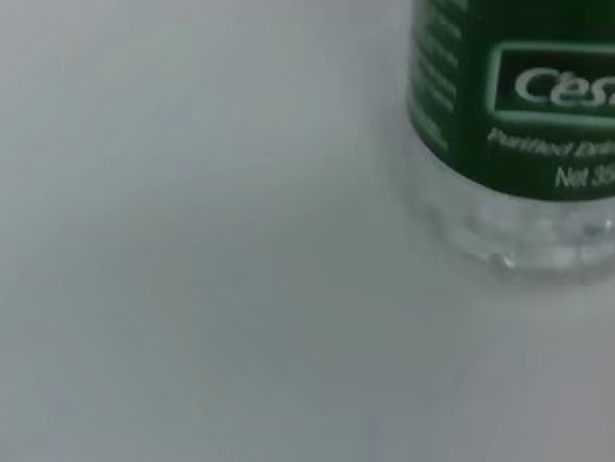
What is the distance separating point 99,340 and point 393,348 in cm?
6.1

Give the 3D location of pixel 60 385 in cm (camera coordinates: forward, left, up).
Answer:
(25.0, 5.1, -3.2)

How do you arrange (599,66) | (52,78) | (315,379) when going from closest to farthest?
(599,66) → (315,379) → (52,78)

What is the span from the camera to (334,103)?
0.982 ft

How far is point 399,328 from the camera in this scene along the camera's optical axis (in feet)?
0.843

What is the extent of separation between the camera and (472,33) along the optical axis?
0.717 ft

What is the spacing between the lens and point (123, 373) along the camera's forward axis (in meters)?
0.251

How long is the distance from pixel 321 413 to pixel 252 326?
26 mm

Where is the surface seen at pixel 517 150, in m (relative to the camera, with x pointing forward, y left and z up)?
(0.232, -0.038, 0.015)

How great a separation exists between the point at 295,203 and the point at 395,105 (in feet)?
0.125

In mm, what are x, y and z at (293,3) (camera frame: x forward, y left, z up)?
(324, 4, 59)

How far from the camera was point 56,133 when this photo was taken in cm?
29.6

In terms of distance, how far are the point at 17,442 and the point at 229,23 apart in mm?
129

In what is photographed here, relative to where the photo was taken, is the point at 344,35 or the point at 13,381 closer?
the point at 13,381

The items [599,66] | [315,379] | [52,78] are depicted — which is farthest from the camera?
[52,78]

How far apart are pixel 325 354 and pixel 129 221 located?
0.057m

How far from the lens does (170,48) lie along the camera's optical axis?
31.4cm

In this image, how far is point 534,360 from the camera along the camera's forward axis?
0.251 metres

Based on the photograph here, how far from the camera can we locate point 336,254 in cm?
27.0

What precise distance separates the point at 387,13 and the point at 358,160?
51 millimetres

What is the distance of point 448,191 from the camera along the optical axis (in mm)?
252

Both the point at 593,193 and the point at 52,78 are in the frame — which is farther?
the point at 52,78

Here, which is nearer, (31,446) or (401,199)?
(31,446)
